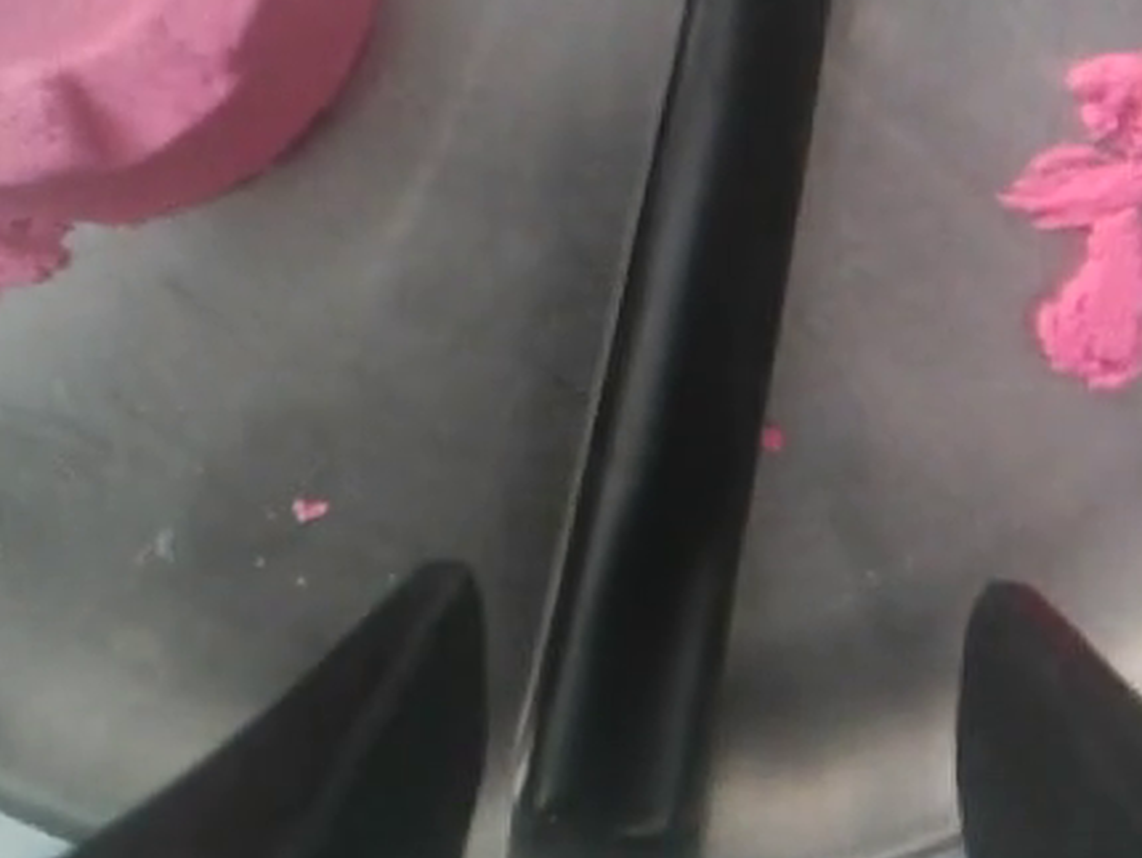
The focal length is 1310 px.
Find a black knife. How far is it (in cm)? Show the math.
Location: (686, 343)
Edge pixels: (613, 336), (771, 361)
Span in pixels = √((771 − 613)² + (361 − 336)²) = 160 px
Physical span ≈ 1.9 cm
Distance from the camera = focal length × physical span / span in pixels = 1310 × 1.9 / 160 = 15.6 cm
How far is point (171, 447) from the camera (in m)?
0.155
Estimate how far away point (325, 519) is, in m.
0.158
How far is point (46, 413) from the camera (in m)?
0.153
